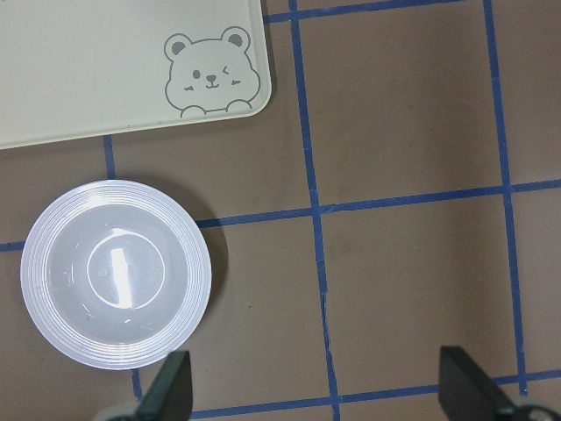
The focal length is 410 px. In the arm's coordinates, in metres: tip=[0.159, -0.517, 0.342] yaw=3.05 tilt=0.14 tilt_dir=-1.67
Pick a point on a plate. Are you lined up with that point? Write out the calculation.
Plate: at (116, 260)
Where the gripper would land: (293, 265)
Gap right in the picture ≈ -0.216 m
Gap up in the picture ≈ 0.010 m
Picture right, in the arm's axes = (cos(yaw), sin(yaw)) = (cos(3.05), sin(3.05)) = (-0.996, 0.091)
Picture up, in the arm's axes = (-sin(yaw), cos(yaw)) = (-0.091, -0.996)
Move = gap right × picture right + gap up × picture up = -0.216 × (-0.996, 0.091) + 0.010 × (-0.091, -0.996) = (0.214, -0.030) m
Target = tip + move = (0.159, -0.517) + (0.214, -0.030) = (0.373, -0.547) m
Distance to move = √(0.214² + (-0.030)²) = 0.216 m
Lined up (within 0.02 m)? 0.216 ≥ 0.02, so no
